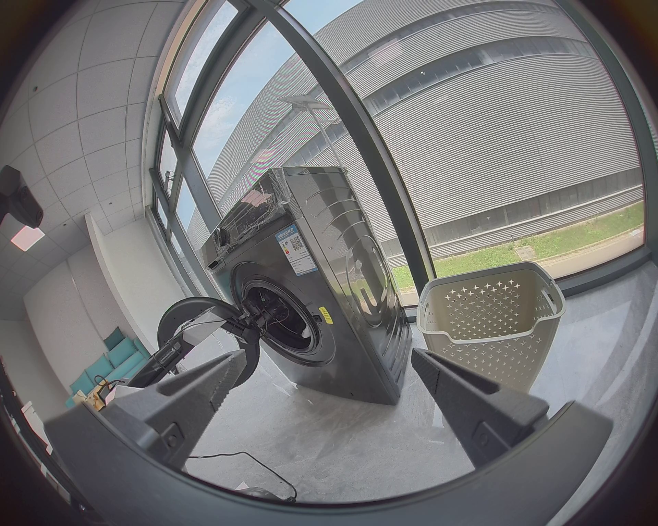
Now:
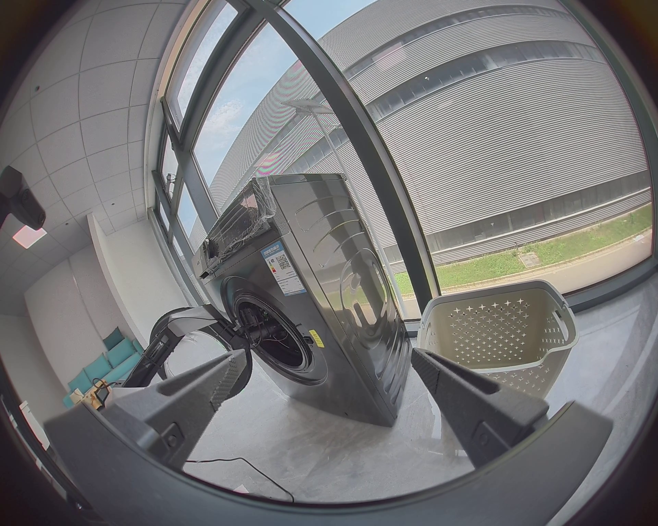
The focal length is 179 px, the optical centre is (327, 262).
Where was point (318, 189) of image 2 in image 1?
[320, 181]
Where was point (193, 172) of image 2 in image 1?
[192, 168]
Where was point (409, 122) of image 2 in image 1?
[405, 119]
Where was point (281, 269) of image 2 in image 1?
[294, 250]
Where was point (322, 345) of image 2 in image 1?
[331, 322]
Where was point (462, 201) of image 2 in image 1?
[456, 192]
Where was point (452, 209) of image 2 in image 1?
[447, 199]
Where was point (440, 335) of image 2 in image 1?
[437, 313]
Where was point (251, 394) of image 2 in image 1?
[257, 382]
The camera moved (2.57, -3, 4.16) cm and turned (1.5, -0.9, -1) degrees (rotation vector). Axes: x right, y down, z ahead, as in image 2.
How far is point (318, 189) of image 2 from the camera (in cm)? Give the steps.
Match in image 1: (320, 181)
Lens distortion: small
Corrected for the turn = (320, 181) rotated by (-1.5, 0.9, 1) degrees = (324, 187)
Parallax in x = 324 - 318 = 6 px, too small to triangulate
Depth ≈ 42.4 cm
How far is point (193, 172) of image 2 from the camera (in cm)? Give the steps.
Match in image 1: (192, 168)
Lens distortion: too large to triangulate
Depth ≈ 136.8 cm
